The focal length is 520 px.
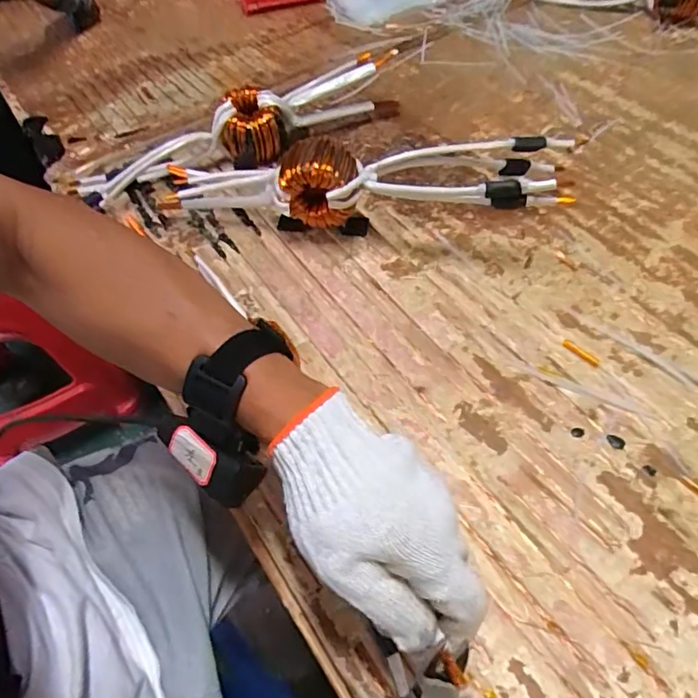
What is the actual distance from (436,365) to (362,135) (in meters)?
0.368

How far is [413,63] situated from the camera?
0.777 meters

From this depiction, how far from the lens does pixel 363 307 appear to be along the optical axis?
52.5 centimetres

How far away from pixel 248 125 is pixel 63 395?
33.72 inches

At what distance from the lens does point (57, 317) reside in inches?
12.73

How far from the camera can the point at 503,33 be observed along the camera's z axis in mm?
795

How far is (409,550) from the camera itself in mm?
250

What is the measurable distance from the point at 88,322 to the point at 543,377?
370mm

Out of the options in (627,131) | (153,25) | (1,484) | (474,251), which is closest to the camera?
(1,484)

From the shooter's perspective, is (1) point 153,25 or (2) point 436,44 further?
(1) point 153,25

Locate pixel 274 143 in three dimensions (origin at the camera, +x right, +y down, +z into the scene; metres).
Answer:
(-0.090, -0.249, 0.627)

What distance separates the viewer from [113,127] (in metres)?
0.722

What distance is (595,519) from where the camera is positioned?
0.394 m

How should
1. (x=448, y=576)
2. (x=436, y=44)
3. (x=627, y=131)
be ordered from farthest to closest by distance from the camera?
(x=436, y=44), (x=627, y=131), (x=448, y=576)

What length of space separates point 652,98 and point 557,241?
30.6 centimetres

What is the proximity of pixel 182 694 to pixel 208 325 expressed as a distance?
0.307 meters

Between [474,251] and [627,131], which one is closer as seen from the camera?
[474,251]

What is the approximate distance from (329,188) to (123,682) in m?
0.452

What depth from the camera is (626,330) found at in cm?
49.4

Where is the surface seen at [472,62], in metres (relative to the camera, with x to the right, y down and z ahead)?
(0.182, -0.421, 0.763)

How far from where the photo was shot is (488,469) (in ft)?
1.382

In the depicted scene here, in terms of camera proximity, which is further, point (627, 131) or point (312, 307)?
point (627, 131)

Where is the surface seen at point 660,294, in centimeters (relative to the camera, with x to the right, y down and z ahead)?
(31.0, -5.4, 51.7)
